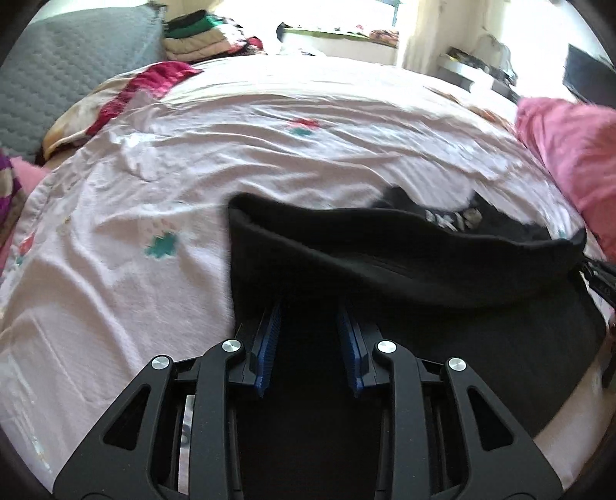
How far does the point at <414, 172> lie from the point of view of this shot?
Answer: 28.6 cm.
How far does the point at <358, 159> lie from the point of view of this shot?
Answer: 28.3 cm.
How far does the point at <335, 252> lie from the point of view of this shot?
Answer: 15.1 cm.
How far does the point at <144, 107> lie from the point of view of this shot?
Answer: 34.4 cm.
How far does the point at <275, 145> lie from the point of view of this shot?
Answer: 28.9 cm.
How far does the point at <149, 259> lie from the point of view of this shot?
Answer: 17.3 cm.
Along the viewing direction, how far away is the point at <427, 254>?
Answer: 16.5 cm.
